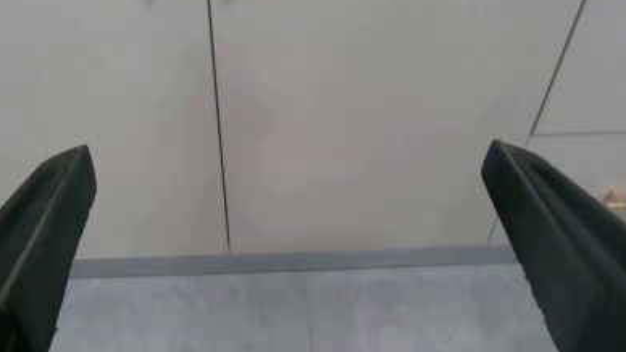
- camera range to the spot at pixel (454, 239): 89.4 cm
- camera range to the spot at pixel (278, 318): 89.7 cm
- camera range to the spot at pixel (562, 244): 10.2 cm
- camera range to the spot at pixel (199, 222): 78.0 cm
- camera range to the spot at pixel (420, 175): 77.7 cm
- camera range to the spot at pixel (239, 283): 93.5 cm
